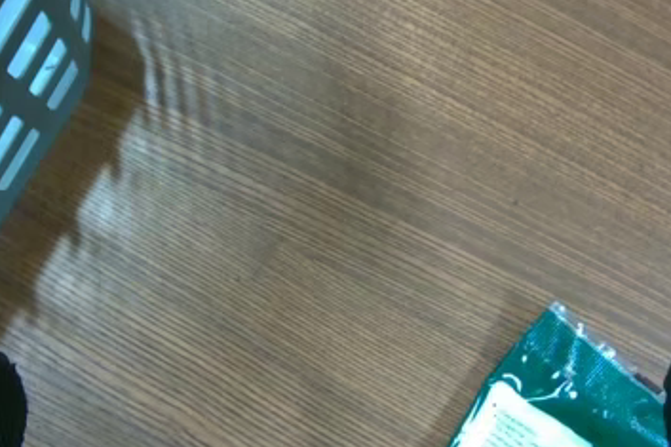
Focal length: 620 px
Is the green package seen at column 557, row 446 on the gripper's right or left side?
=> Right.
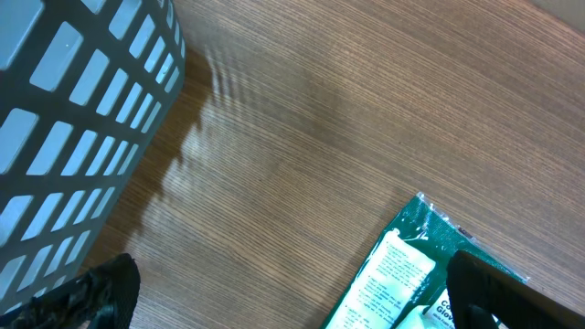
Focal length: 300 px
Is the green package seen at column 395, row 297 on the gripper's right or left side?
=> Right.
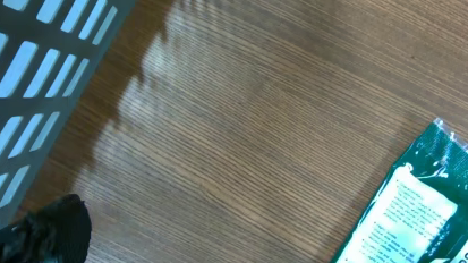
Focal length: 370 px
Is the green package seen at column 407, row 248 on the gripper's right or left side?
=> Right.
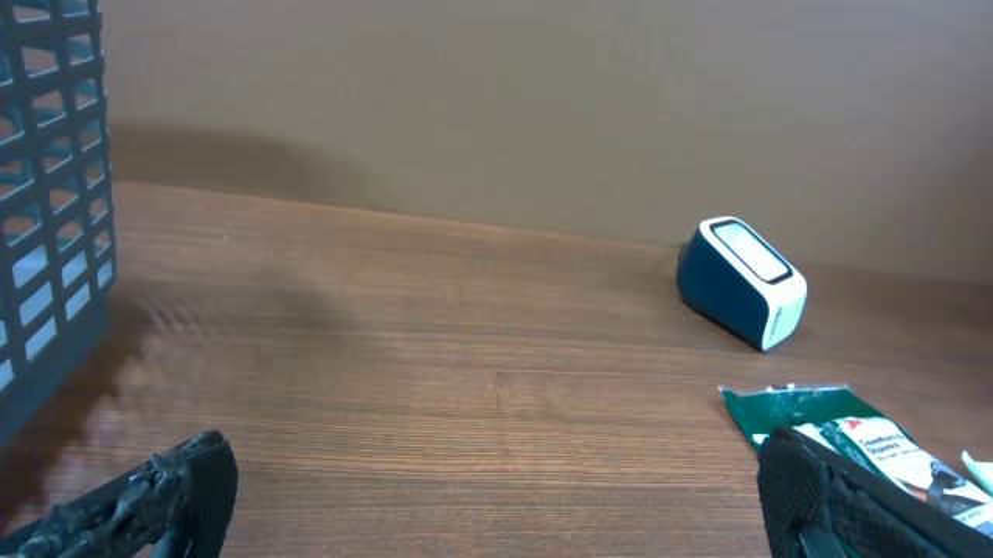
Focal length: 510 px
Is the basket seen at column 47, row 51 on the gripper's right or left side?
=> Left.
